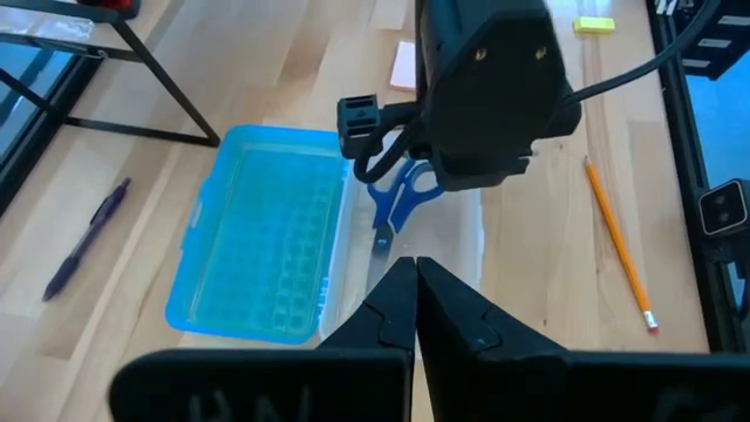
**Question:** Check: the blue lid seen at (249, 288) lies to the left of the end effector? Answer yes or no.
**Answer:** yes

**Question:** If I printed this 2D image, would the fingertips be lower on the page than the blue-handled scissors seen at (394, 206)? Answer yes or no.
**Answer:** yes

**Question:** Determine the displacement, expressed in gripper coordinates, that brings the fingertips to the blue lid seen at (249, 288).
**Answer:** left 13.4 centimeters, down 13.4 centimeters, forward 21.7 centimeters

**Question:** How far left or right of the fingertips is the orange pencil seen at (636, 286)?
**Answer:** right 23.4 centimeters

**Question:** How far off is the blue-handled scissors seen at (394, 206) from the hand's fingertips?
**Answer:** 27.3 centimeters

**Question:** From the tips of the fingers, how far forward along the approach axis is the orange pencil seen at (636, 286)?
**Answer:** 21.5 centimeters

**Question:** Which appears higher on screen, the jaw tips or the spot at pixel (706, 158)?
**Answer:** the spot at pixel (706, 158)

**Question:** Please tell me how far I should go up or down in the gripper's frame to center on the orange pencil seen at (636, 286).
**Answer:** down 13.0 centimeters

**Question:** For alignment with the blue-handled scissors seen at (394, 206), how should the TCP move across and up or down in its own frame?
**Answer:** right 0.5 centimeters, down 6.7 centimeters

